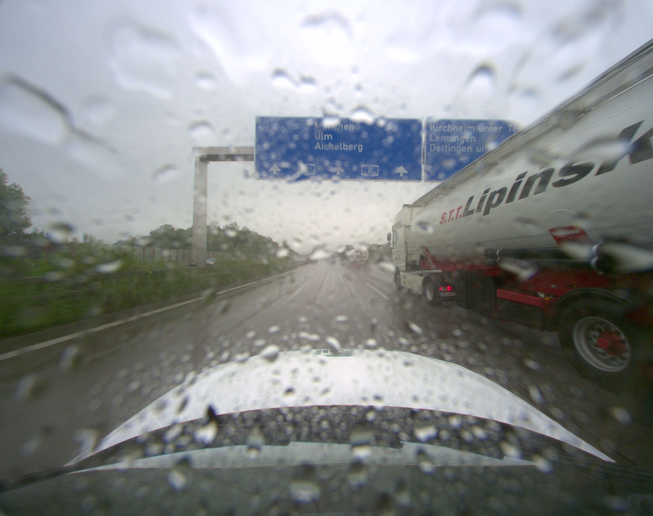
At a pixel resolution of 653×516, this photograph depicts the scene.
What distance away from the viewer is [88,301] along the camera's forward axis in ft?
21.7

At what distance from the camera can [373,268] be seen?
3562 centimetres

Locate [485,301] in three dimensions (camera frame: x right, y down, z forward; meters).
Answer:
(3.87, 1.12, 6.12)

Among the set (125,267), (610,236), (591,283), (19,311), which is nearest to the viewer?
(610,236)

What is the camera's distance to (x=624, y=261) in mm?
2656

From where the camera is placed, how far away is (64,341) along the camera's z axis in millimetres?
4766

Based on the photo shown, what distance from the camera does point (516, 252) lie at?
4.11 m

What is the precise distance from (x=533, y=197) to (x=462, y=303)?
291 cm

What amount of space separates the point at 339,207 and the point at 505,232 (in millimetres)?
11104

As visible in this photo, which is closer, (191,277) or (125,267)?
(125,267)

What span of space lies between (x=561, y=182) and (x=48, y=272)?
1084 cm

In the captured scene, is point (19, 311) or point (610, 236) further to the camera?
point (19, 311)

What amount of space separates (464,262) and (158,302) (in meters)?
10.3

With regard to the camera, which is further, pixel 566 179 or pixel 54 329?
pixel 54 329

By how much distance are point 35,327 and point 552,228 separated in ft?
32.2

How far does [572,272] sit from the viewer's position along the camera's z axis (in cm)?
364

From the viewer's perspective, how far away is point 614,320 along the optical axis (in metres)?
2.74

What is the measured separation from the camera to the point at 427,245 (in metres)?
8.13

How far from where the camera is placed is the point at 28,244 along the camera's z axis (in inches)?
928

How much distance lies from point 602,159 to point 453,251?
4.10 metres

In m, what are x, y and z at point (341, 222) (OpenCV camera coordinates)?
(0.65, -2.05, 14.98)

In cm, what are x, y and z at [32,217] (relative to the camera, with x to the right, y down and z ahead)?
(-2938, -376, 2404)

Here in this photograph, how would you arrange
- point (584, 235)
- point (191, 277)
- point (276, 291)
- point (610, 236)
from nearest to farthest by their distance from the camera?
point (610, 236) < point (584, 235) < point (191, 277) < point (276, 291)
